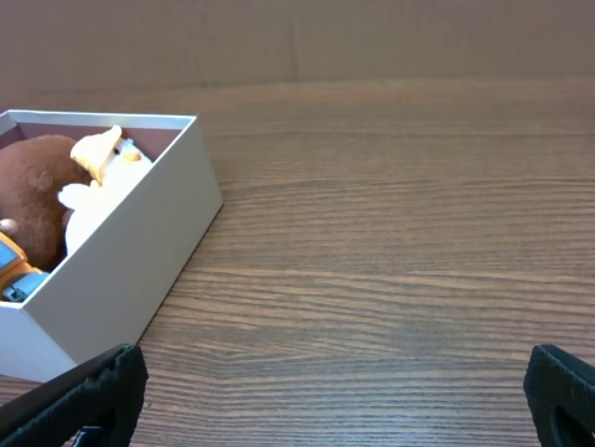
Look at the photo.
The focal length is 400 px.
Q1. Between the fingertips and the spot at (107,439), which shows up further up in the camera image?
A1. the fingertips

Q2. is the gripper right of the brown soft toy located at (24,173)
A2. yes

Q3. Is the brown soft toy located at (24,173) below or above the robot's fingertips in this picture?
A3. above

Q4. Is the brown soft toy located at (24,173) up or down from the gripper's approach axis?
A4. down

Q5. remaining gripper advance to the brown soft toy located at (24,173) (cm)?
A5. 21.9 centimeters

